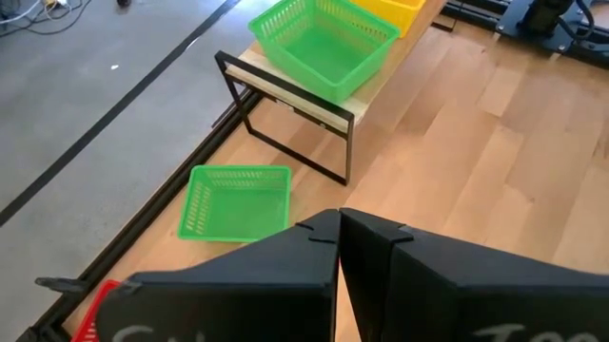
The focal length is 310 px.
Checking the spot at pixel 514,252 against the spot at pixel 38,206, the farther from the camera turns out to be the spot at pixel 38,206.
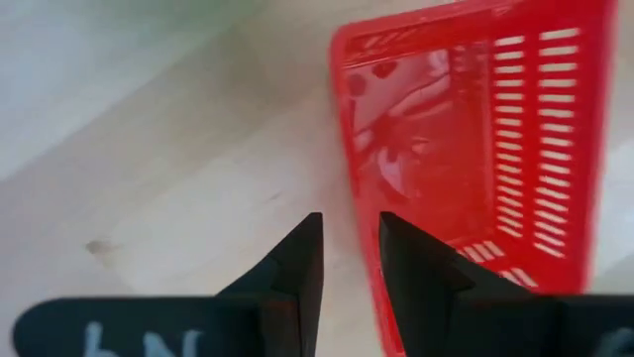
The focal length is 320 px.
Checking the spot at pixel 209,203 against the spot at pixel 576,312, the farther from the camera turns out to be the spot at pixel 209,203.
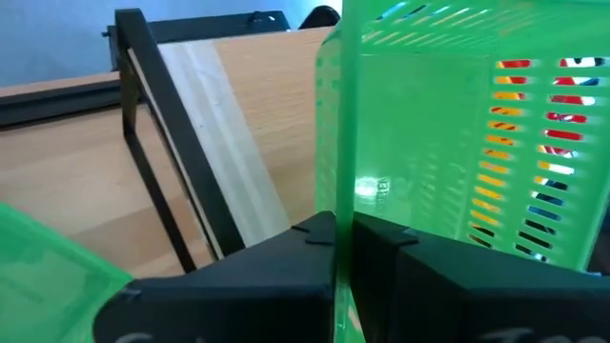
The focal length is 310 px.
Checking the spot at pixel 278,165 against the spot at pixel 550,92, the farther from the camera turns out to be the spot at pixel 278,165.
